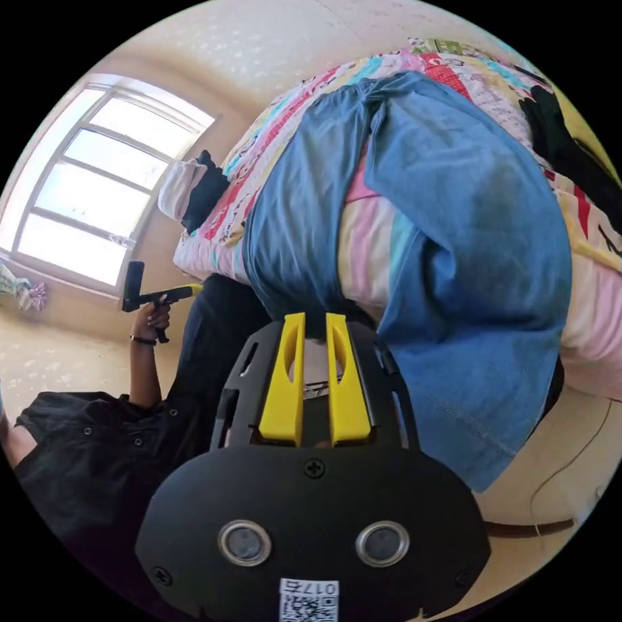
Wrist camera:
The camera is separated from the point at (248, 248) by 37.1 cm.
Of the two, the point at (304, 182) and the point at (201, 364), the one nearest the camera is the point at (304, 182).
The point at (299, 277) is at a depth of 30.4 cm.
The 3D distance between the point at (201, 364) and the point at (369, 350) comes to 42.9 cm.
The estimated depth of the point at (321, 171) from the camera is 28.2 cm.
